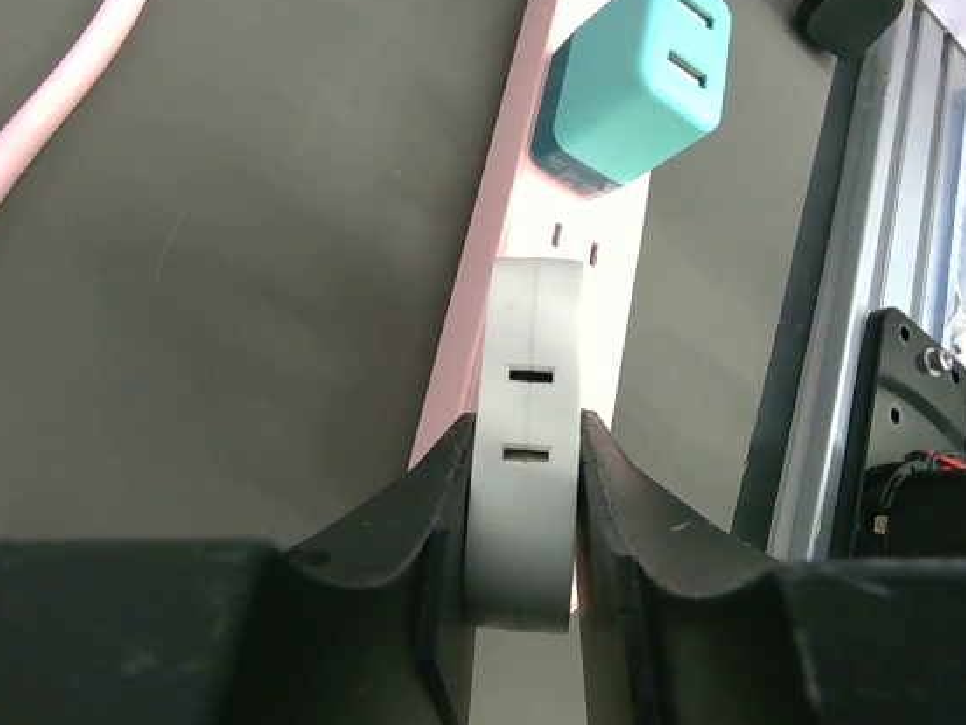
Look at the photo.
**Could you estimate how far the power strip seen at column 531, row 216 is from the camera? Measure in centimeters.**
17.9 cm

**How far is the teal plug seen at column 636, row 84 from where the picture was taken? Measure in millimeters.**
149 mm

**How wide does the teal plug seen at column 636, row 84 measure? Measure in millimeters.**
59 mm

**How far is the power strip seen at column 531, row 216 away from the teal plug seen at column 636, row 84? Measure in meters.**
0.044 m

